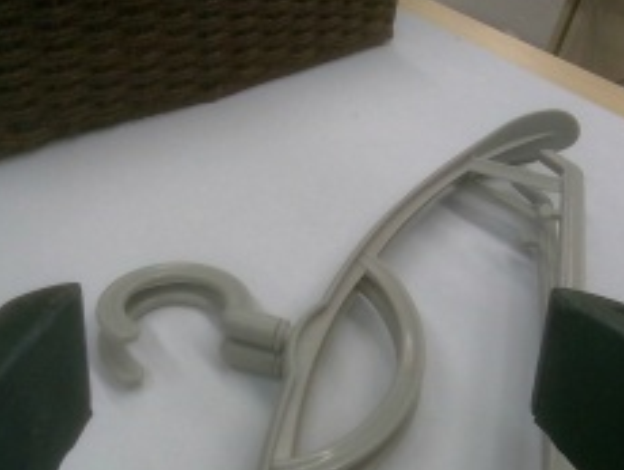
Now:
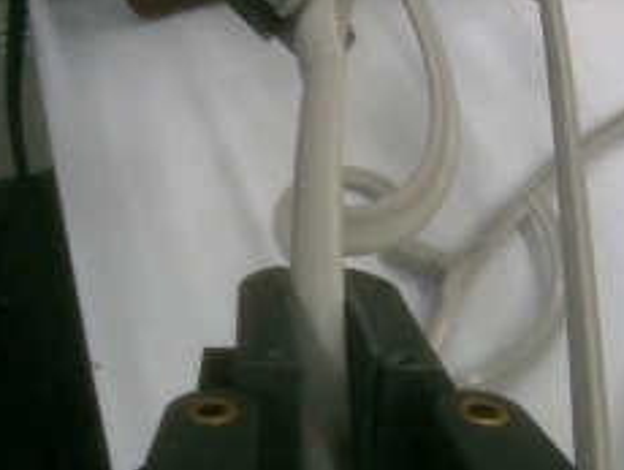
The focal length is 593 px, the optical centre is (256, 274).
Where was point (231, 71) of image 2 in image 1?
[32, 216]
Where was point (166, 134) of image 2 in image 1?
out of view
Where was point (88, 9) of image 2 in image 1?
out of view
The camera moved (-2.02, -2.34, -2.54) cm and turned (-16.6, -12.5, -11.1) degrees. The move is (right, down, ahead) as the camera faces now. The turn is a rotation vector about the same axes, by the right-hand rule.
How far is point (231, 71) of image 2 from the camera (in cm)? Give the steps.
Match in image 1: (32, 216)
Lens distortion: small
Corrected for the turn = (32, 216) rotated by (16.6, 12.5, 11.1) degrees = (191, 9)
Parallax in y = 9 - 71 = -62 px
Pixels from centre = 9 - 274 = -265 px
Depth = (focal length * move down - pixels from centre * move ahead) / parallax = (593 * (-2.34) - (-265) * (-2.54)) / (-62) = (-1387.62 - 673.1) / (-62) = -2060.72 / (-62) = 33.2 cm
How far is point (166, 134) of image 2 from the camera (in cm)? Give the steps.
Match in image 1: out of view, so can't triangulate
Depth by eye: about 30.7 cm
